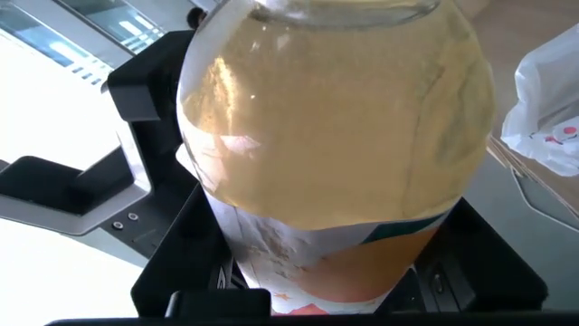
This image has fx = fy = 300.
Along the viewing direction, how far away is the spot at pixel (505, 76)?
Close to 27.1 inches.
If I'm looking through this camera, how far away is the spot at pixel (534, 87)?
About 21.0 inches.
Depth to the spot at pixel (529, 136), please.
Roughly 20.3 inches.
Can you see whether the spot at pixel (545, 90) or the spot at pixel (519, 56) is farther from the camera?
The more distant is the spot at pixel (519, 56).
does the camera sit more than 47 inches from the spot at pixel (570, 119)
No.
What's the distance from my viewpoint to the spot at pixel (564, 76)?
The depth is 20.3 inches.
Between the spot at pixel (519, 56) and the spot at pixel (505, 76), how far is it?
approx 2.3 inches
